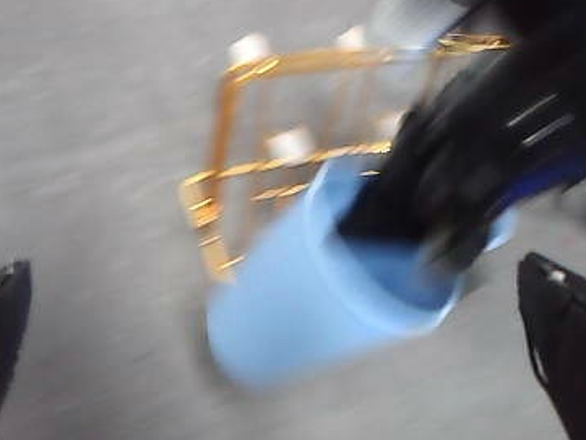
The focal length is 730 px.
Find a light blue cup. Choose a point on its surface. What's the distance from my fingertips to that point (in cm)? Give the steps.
Where the fingertips would meet: pixel (274, 281), depth ≈ 13.3 cm
Light blue cup: pixel (318, 297), depth ≈ 34.1 cm
Forward = object depth - fingertip depth = 34.1 - 13.3 = 20.8 cm
Right of the fingertips ≈ 2.0 cm
Down from the fingertips ≈ 5.0 cm
Distance = √(forward² + right² + down²) = √(20.8² + 2.0² + 5.0²) = 21.5 cm
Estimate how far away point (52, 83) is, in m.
0.68
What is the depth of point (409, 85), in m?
0.77
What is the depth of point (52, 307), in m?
0.51
